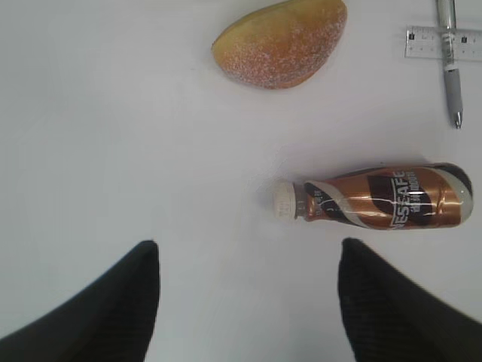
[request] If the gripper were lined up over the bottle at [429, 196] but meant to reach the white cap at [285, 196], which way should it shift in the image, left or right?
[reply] Left
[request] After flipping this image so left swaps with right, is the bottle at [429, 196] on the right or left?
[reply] Left
